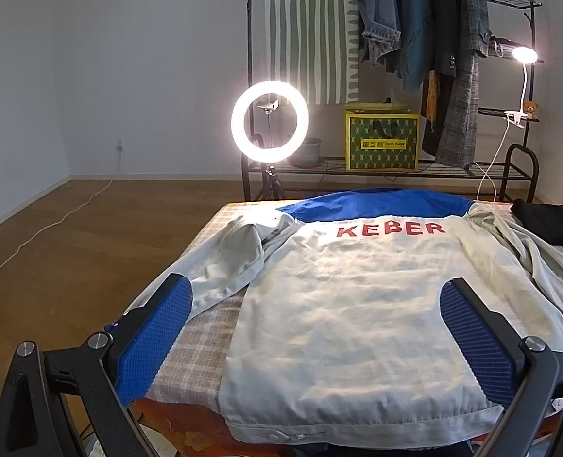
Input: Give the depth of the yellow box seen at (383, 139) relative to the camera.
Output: 1.28 metres
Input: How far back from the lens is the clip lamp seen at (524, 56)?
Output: 0.83 metres
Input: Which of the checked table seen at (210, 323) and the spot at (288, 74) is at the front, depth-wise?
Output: the checked table seen at (210, 323)
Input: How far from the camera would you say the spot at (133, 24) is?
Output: 1.50 metres
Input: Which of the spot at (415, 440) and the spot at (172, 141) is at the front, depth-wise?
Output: the spot at (415, 440)
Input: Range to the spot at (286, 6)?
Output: 1.10 metres
